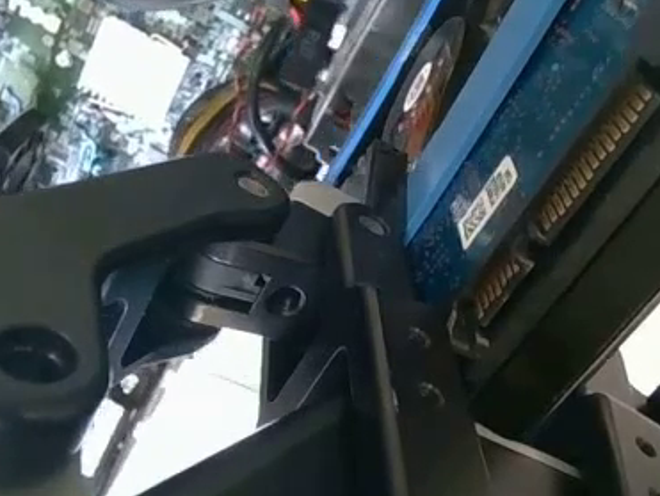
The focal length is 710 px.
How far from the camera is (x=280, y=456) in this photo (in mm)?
76

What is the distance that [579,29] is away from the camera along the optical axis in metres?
0.105

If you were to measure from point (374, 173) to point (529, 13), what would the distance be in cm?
4.3

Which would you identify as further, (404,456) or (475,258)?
(475,258)

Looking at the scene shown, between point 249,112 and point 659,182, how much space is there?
248 millimetres

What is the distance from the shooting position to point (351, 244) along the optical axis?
0.108 meters

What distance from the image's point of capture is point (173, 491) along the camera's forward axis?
68mm

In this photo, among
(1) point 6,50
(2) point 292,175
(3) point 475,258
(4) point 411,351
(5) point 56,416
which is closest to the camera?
(5) point 56,416

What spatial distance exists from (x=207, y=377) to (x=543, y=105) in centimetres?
22.0

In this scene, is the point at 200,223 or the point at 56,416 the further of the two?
the point at 200,223

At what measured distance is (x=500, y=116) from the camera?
0.119m

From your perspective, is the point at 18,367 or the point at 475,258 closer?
the point at 18,367

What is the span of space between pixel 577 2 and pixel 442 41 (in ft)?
0.189

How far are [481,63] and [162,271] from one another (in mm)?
71

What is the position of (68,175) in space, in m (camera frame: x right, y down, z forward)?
(-0.147, -0.042, 0.421)

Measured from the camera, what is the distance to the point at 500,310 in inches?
4.10

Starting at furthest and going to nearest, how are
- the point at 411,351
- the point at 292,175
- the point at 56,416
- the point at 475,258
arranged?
the point at 292,175 → the point at 475,258 → the point at 411,351 → the point at 56,416

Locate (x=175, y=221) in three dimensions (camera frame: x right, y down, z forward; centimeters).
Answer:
(-2.0, -0.4, 9.5)

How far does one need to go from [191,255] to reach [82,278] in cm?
2.2

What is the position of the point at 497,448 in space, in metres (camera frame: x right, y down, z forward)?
(0.022, 0.026, 0.091)

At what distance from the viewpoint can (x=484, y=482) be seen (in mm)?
73

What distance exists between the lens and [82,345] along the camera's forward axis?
7.3cm

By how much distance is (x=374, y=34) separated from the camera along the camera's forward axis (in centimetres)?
23.1
